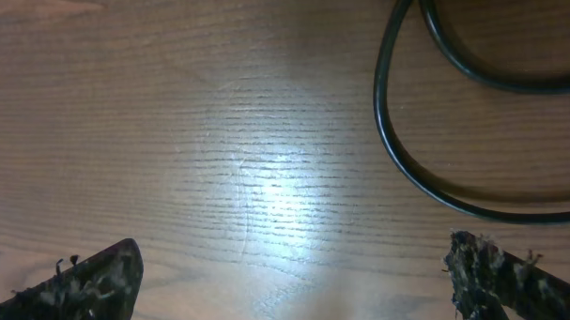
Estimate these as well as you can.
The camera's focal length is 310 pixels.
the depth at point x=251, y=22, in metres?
The camera is 0.151 meters from point x=251, y=22.
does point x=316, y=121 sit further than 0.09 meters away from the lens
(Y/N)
Y
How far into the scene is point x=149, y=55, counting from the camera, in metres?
Estimated at 0.168 meters.
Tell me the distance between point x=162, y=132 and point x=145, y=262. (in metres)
It's about 0.113 meters.
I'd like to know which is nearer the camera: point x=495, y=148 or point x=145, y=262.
Point x=495, y=148, I think.
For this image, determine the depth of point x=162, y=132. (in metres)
Point x=162, y=132 sits about 0.186 meters away.
